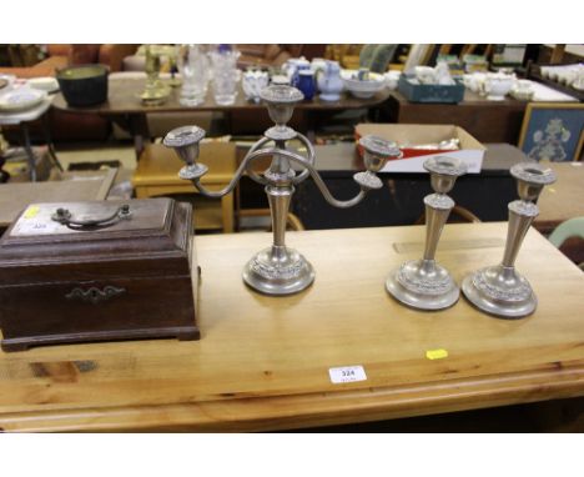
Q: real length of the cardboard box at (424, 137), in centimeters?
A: 34.3 cm
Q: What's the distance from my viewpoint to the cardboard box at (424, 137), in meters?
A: 2.002 m
